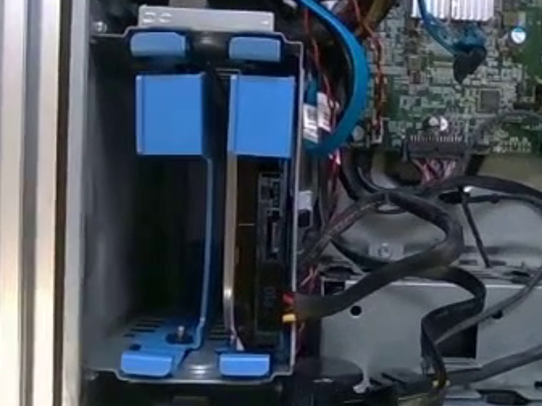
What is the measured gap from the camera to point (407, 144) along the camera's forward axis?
34.4cm

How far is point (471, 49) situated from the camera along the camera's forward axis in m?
0.344

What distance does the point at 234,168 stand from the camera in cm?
21.6

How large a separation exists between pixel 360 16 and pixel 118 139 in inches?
4.89

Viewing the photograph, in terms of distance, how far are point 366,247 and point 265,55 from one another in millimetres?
175

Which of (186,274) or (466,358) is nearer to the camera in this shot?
(466,358)

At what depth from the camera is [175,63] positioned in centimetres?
21.3

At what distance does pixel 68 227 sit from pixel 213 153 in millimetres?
54

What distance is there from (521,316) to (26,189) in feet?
0.877

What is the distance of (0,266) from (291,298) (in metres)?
0.219

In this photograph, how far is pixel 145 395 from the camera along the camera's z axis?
0.208 metres

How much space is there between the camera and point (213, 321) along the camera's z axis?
262 millimetres

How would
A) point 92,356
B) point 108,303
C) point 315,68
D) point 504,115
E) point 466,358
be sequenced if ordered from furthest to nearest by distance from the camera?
point 504,115
point 315,68
point 466,358
point 108,303
point 92,356

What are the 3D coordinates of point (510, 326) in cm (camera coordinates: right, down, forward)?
(10.3, 5.3, 26.9)

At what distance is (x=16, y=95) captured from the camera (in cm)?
36.3

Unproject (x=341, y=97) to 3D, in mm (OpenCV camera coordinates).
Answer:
(33, -49, 298)

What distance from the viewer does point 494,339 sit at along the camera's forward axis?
10.58 inches

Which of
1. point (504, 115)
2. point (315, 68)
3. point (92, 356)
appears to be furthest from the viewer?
point (504, 115)

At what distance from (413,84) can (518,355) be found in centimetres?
15.6

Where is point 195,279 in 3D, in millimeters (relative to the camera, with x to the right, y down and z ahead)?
(-40, 42, 347)

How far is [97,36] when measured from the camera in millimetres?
208

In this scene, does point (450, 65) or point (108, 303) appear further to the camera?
point (450, 65)
